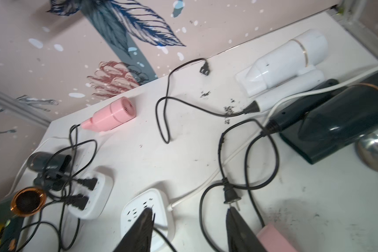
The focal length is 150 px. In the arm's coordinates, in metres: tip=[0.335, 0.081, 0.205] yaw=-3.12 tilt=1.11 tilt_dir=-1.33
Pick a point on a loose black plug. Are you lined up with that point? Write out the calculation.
Loose black plug: at (229, 196)
Spot straight below the gripper: (236, 228)
Error right in the picture ≈ -0.001 m
Error up in the picture ≈ 0.042 m
Picture right, in the arm's axes = (cos(yaw), sin(yaw)) = (cos(-3.12), sin(-3.12)) = (-1.000, -0.022)
Picture up, in the arm's axes = (-sin(yaw), cos(yaw)) = (0.022, -1.000)
Move = error right × picture right + error up × picture up = -0.001 × (-1.000, -0.022) + 0.042 × (0.022, -1.000) = (0.002, -0.042) m
New position = tip + move = (0.335, 0.081) + (0.002, -0.042) = (0.337, 0.039) m
Distance to move = √(0.002² + (-0.042)²) = 0.042 m
Lined up (within 0.02 m)? 0.042 ≥ 0.02, so no
